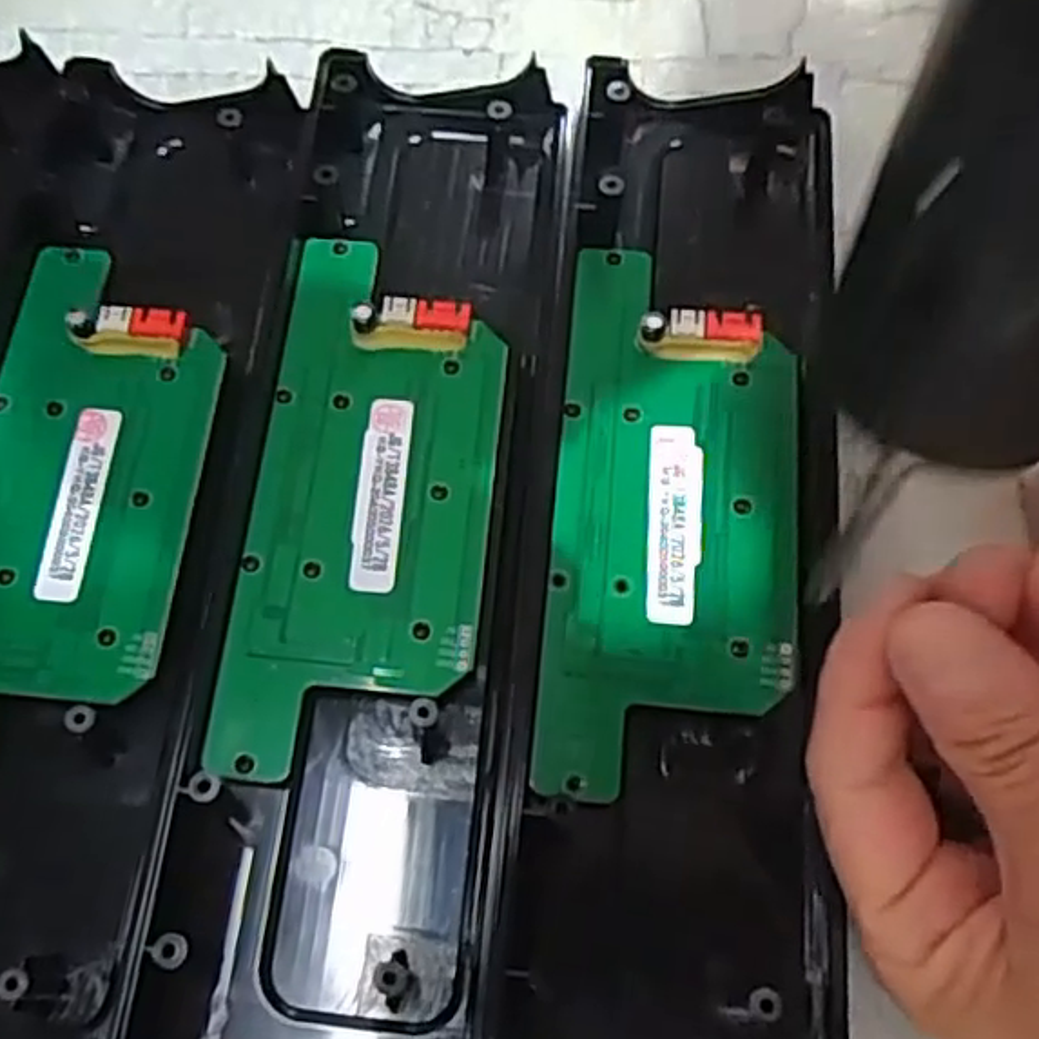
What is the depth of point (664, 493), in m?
0.230
